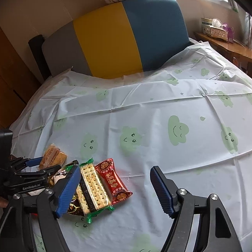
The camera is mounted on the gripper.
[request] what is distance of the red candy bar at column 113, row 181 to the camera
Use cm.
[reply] 17.6
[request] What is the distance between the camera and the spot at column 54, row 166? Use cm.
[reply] 20.1
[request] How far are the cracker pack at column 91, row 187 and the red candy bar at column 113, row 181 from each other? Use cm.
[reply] 3.7
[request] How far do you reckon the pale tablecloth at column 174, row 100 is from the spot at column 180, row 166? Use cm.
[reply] 15.6
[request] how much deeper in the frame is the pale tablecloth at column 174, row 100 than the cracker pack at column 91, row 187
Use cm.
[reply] 9.8
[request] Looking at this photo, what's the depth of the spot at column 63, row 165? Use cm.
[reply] 23.2
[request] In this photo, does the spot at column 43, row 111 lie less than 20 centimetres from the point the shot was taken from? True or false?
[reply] False.
